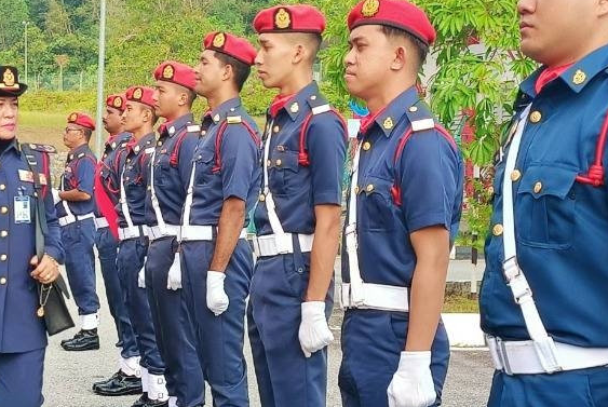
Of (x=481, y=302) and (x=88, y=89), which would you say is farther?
(x=88, y=89)

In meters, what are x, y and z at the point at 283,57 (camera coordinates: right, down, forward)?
(-0.09, -0.65, 4.52)

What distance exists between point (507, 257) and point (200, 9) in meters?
25.8

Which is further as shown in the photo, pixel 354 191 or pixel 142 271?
pixel 142 271

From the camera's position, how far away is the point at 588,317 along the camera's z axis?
7.34 feet

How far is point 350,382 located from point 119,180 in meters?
5.95

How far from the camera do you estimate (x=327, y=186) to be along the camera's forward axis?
409cm

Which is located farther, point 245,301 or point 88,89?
point 88,89

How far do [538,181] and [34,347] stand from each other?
302 cm

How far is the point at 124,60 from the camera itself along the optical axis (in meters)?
27.9

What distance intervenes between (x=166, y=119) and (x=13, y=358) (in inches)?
113

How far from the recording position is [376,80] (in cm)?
360

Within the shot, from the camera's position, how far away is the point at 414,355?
10.0 ft

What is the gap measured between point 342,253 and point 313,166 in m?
0.72

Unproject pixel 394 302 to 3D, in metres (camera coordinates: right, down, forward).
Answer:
(0.29, 0.32, 3.28)

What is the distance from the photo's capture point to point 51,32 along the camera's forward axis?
1724 inches

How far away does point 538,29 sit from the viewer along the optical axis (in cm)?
241

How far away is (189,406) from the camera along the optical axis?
603 centimetres

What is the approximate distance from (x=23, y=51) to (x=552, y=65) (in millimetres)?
42763

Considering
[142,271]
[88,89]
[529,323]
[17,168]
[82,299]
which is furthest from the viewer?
[88,89]

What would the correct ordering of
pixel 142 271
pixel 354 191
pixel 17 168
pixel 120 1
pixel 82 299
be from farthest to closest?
pixel 120 1 > pixel 82 299 > pixel 142 271 > pixel 17 168 > pixel 354 191

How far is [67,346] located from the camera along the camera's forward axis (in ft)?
33.4

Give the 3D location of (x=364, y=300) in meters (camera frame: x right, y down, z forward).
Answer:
(0.20, 0.32, 3.32)
